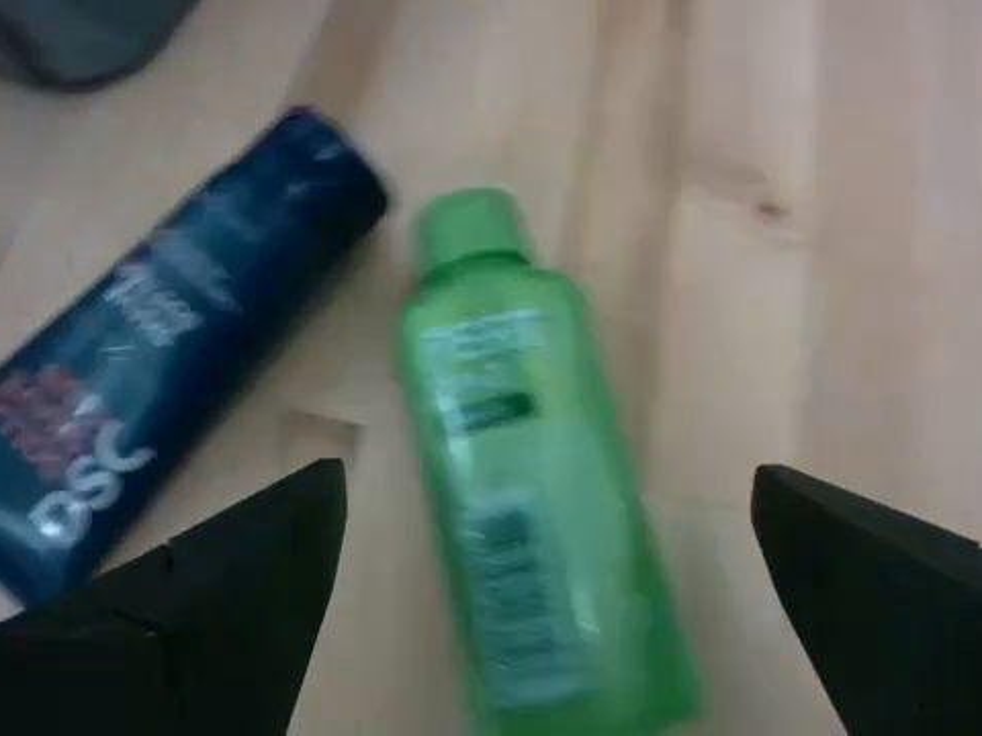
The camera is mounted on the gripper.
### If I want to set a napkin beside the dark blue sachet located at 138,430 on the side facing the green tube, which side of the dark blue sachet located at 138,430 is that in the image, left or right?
right

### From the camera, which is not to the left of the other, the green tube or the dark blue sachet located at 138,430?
the green tube

